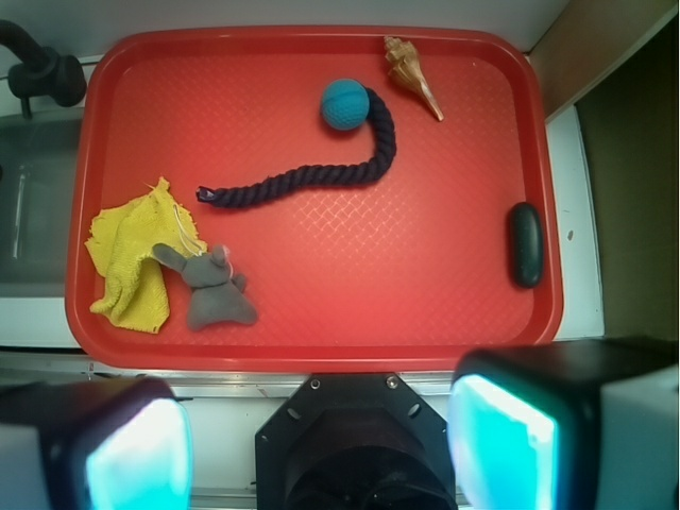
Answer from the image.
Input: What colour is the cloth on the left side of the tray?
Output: The cloth is yellow.
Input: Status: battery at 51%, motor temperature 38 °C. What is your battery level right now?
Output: My battery is at 51%.
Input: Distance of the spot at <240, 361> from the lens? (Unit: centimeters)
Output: 27.2 centimetres
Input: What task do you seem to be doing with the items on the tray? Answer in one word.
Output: Sorting
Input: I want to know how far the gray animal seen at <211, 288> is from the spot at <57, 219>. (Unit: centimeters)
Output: 17.4 centimetres
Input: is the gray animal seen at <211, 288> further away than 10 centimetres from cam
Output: yes
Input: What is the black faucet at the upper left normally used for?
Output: It is normally used for running water into the sink.
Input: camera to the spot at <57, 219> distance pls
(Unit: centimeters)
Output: 30.3 centimetres
